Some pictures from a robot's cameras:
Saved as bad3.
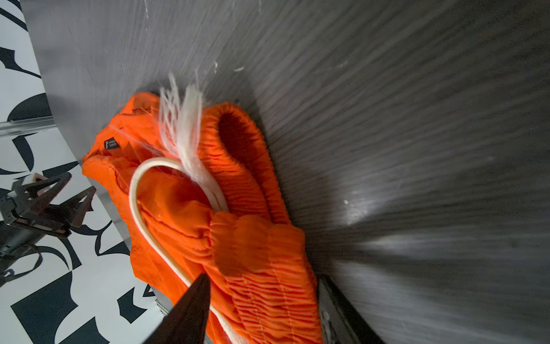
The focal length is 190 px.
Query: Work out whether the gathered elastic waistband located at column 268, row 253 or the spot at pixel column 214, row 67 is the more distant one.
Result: the spot at pixel column 214, row 67
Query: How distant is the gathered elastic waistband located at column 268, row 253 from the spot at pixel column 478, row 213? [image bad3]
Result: about 74 mm
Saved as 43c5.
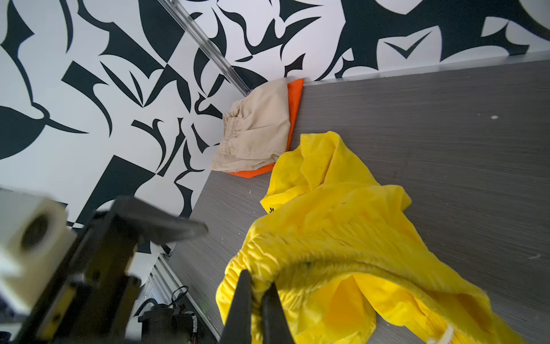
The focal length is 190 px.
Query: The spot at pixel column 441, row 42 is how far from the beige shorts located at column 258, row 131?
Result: about 444 mm
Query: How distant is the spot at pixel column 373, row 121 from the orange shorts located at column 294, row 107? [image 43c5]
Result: about 230 mm
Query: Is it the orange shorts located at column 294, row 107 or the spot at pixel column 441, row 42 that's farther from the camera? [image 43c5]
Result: the orange shorts located at column 294, row 107
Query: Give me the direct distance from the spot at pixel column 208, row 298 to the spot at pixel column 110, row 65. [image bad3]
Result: about 233 mm
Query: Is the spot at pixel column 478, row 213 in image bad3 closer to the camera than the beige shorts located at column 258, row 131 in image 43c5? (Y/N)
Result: Y
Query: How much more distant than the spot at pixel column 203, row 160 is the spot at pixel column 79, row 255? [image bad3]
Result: about 567 mm
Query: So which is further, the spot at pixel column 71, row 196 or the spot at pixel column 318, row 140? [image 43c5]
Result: the spot at pixel column 71, row 196
